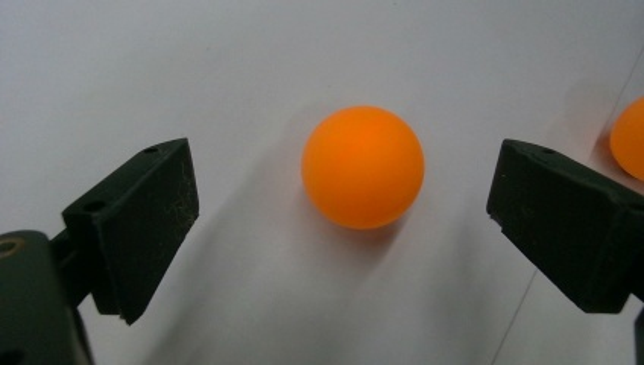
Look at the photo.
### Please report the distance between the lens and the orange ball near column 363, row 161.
9.1 centimetres

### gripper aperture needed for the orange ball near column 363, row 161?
3.7 centimetres

